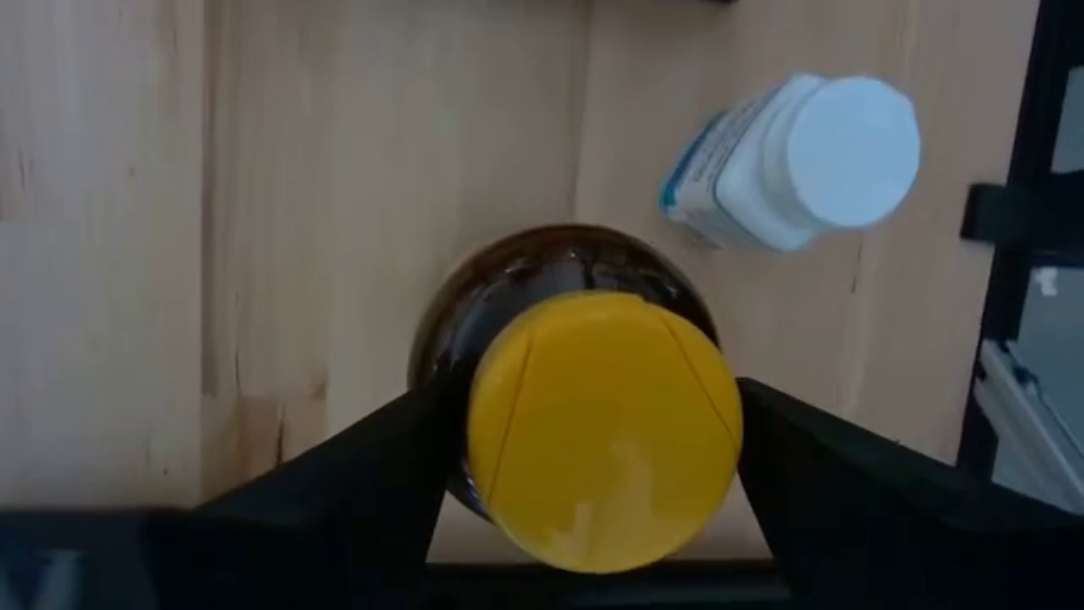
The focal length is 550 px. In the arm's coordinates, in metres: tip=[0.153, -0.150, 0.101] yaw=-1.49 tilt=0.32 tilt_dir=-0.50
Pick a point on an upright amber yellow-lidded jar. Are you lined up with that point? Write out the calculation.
Upright amber yellow-lidded jar: pixel (603, 422)
Where the gripper would land: (596, 406)
Offset right in the picture ≈ -0.005 m
Offset up in the picture ≈ 0.002 m
Picture right, in the arm's axes = (cos(yaw), sin(yaw)) = (cos(-1.49), sin(-1.49)) = (0.081, -0.997)
Picture up, in the arm's axes = (-sin(yaw), cos(yaw)) = (0.997, 0.081)
Move = offset right × picture right + offset up × picture up = -0.005 × (0.081, -0.997) + 0.002 × (0.997, 0.081) = (0.002, 0.005) m
Goal = tip + move = (0.153, -0.150) + (0.002, 0.005) = (0.155, -0.145) m
Length of the move = √(0.002² + 0.005²) = 0.005 m
Lined up (within 0.02 m)? 0.005 < 0.02, so yes
